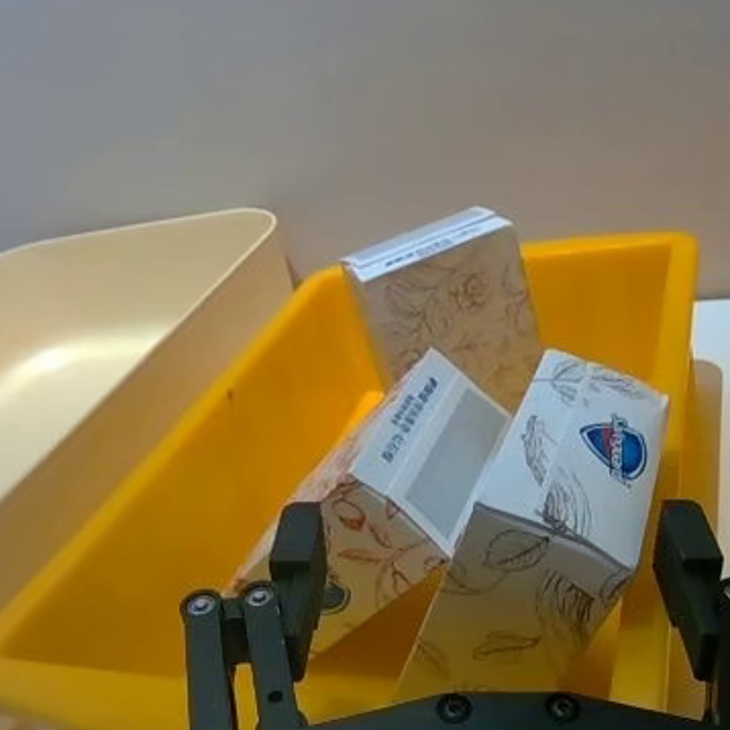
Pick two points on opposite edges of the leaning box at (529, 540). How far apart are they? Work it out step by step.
Physical size ≈ 3.3 cm
Endpoints: (470, 517), (629, 580)
Apparent size = sqrt((629 - 470)^2 + (580 - 517)^2) = 171 px
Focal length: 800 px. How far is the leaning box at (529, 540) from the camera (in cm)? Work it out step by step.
Distance from the camera = focal length * physical size / apparent size = 800 * 3.3 / 171 = 15.4 cm
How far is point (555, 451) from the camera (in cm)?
17.4
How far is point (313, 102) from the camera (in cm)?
43.0
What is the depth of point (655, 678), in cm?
15.8
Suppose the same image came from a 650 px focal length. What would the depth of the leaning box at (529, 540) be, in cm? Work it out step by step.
Distance from the camera = focal length * physical size / apparent size = 650 * 3.3 / 171 = 12.5 cm
